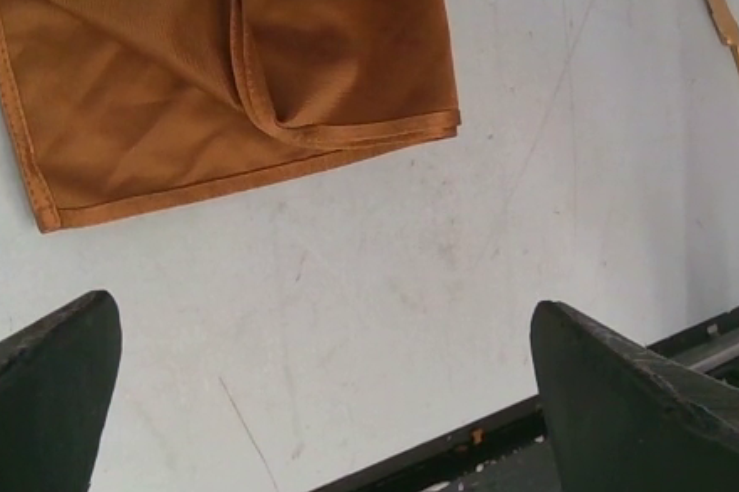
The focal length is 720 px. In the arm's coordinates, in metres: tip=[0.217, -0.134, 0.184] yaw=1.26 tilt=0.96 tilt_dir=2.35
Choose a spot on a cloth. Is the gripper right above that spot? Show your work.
Cloth: pixel (197, 83)
Going straight down, the gripper lands at: (86, 249)
Offset right in the image ≈ 0.049 m
Offset up in the image ≈ 0.072 m
Image right, in the arm's axes = (cos(yaw), sin(yaw)) = (cos(1.26), sin(1.26)) = (0.306, 0.952)
Image up, in the arm's axes = (-sin(yaw), cos(yaw)) = (-0.952, 0.306)
Move = offset right × image right + offset up × image up = 0.049 × (0.306, 0.952) + 0.072 × (-0.952, 0.306) = (-0.054, 0.069) m
New position = tip + move = (0.217, -0.134) + (-0.054, 0.069) = (0.163, -0.065) m
Length of the move = √((-0.054)² + 0.069²) = 0.088 m
Lined up (within 0.02 m)? 0.088 ≥ 0.02, so no
